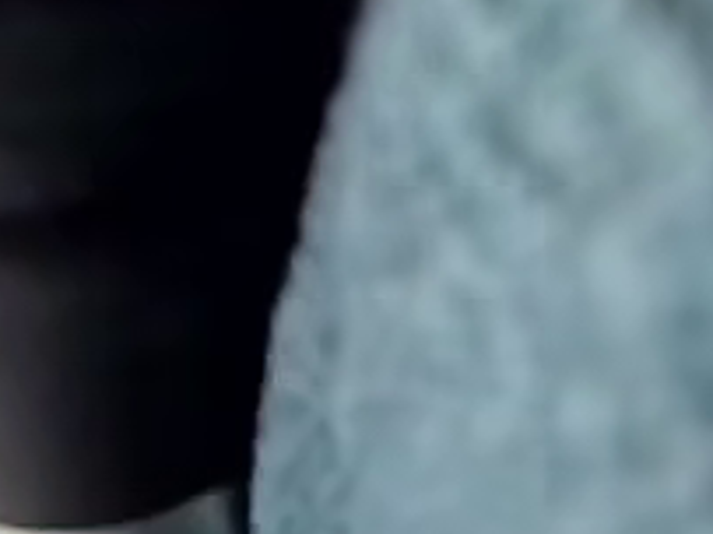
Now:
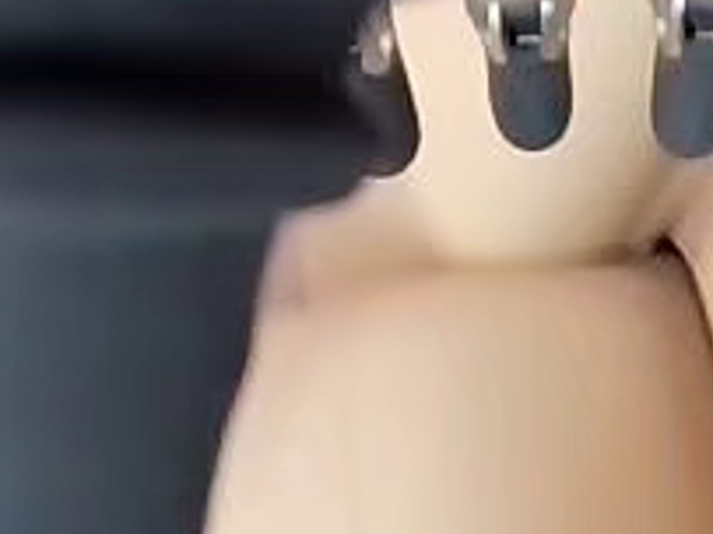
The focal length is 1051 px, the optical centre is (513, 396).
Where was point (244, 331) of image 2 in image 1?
on the gripper
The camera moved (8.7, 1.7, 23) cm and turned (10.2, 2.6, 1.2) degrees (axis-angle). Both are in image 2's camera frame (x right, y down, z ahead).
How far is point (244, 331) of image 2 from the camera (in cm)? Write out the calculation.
Match in image 1: it moves with the camera, so can't triangulate
Estimated depth ≈ 7.0 cm
